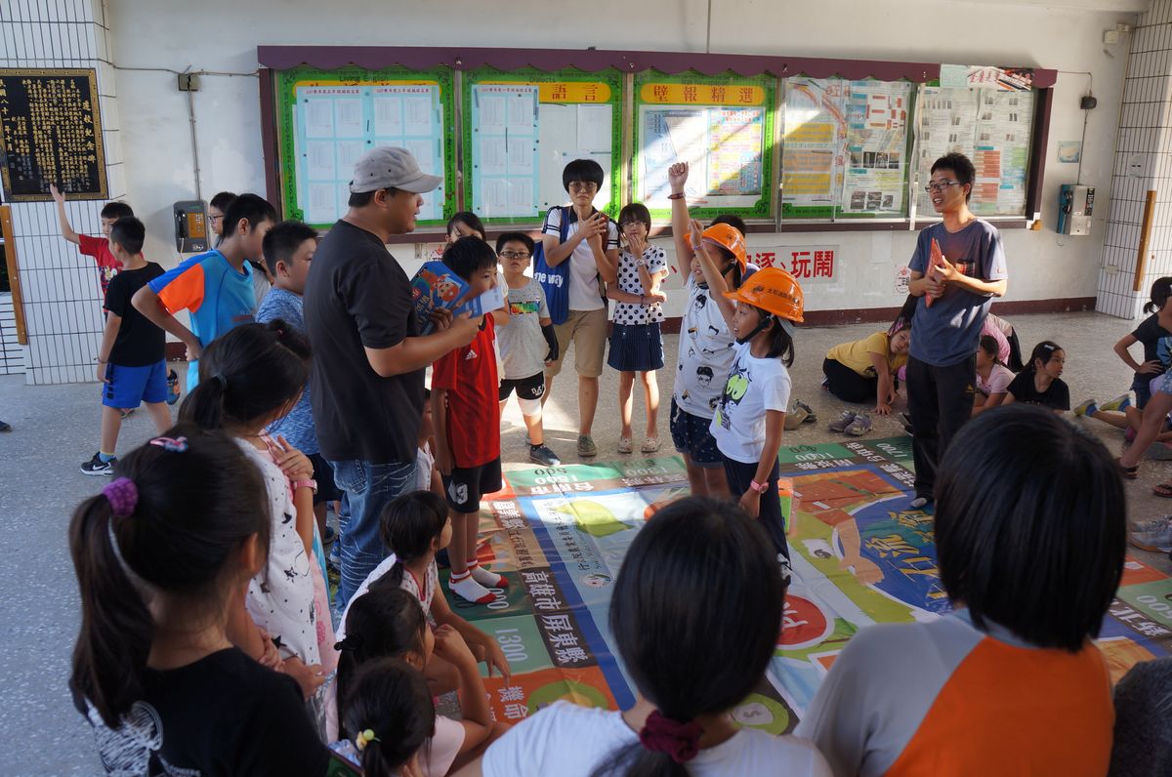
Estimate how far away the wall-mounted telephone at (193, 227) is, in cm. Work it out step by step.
Edge pixels: (189, 200), (193, 254)
True span across the line of sight ~ 38.2 cm
Span in pixels = sqrt((193 - 189)**2 + (254 - 200)**2) = 54 px
Focal length ~ 880 px
Depth = focal length * true span / span in pixels = 880 * 38.2 / 54 = 622.5 cm
